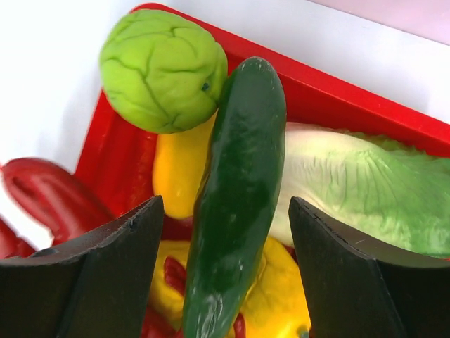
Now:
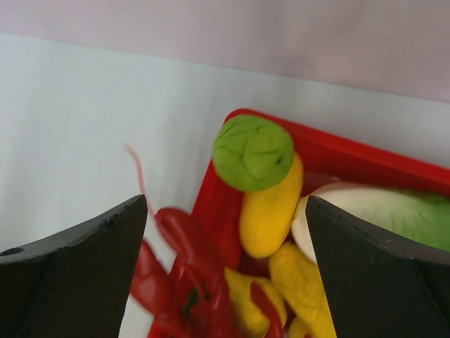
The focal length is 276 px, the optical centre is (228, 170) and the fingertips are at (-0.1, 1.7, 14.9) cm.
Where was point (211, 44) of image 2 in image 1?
out of view
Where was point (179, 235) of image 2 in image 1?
[48, 202]
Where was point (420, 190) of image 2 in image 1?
[371, 132]
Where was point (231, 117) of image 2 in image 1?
[133, 12]
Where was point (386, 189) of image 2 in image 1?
[336, 132]
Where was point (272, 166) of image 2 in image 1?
[195, 94]
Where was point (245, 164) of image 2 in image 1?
[151, 88]
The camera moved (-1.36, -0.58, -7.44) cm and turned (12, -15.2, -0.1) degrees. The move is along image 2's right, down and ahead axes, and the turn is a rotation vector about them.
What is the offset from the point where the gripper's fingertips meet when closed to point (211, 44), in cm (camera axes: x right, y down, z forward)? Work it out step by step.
Same point in image 1: out of view, so can't triangulate
Depth by eye ≈ 32.8 cm
Right of the camera ≈ -2.0 cm
Down from the camera ≈ -15.2 cm
Offset = (right, down, depth) − fingertips = (-2.0, -15.2, 32.8) − (-0.1, 1.7, 14.9) = (-1.9, -16.9, 17.9) cm
Between the fingers? no
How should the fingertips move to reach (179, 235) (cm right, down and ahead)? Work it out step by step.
Same point in image 1: (48, 202)
Lens distortion: small
Without the rotation = (48, 202) rotated by (-12, 15.2, 0.1) degrees = (134, 255)
Parallax in x = 134 − 179 = -45 px
Pixels from centre = 134 − 228 = -94 px
Depth = (focal length × move right − pixels from centre × move ahead) ÷ parallax = (276 × (-1.36) − (-94) × (-7.44)) ÷ (-45) = (-375.36 − 699.36) ÷ (-45) = -1074.72 ÷ (-45) = 23.9 cm
Right of the camera = (x − centre x) × depth ÷ focal length = (179 − 228) × 23.9 ÷ 276 = -4.2 cm
Down from the camera = (y − centre y) × depth ÷ focal length = (235 − 170) × 23.9 ÷ 276 = 5.6 cm
Offset = (right, down, depth) − fingertips = (-4.2, 5.6, 23.9) − (-0.1, 1.7, 14.9) = (-4.1, 3.9, 9.0) cm
Between the fingers? no
